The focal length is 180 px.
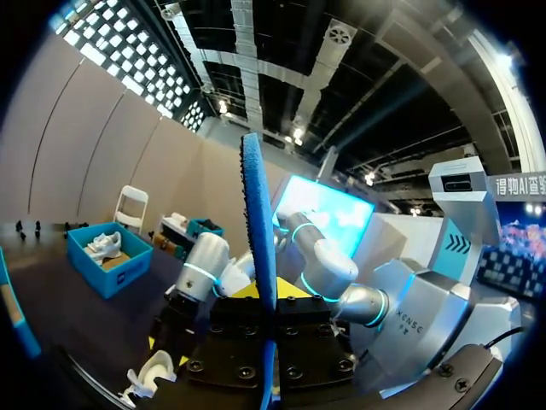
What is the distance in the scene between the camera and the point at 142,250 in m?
0.741

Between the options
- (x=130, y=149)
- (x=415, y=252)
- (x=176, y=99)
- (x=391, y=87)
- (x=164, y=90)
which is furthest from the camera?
(x=176, y=99)

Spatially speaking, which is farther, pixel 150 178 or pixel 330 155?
pixel 330 155

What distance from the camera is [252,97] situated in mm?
5386

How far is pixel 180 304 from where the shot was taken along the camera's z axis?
1.199 feet

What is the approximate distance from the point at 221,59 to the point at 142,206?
4.609m

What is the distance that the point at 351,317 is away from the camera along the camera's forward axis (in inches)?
15.51

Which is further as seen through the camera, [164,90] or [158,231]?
[164,90]

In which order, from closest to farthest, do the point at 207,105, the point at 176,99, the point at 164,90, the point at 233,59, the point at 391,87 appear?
1. the point at 391,87
2. the point at 233,59
3. the point at 164,90
4. the point at 176,99
5. the point at 207,105

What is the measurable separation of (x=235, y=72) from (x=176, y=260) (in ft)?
20.137

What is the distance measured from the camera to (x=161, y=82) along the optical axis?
4283 millimetres

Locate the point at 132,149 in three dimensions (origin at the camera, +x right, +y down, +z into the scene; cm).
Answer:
(-187.0, -80.9, 179.7)

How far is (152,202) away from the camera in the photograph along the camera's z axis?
2.309 m

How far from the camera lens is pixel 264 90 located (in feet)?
17.035

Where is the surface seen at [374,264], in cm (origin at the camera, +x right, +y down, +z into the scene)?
(150.6, 81.0, 226.4)

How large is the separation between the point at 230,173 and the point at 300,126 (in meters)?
4.655

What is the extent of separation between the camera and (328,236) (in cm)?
184.4

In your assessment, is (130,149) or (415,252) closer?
(130,149)

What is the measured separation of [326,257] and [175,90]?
7.630 metres

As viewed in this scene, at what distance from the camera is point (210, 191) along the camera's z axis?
253.9cm

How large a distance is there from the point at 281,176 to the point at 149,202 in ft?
6.585

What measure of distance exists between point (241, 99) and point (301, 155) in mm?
3549

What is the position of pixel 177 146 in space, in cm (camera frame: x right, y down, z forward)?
(-142.9, -94.6, 234.4)
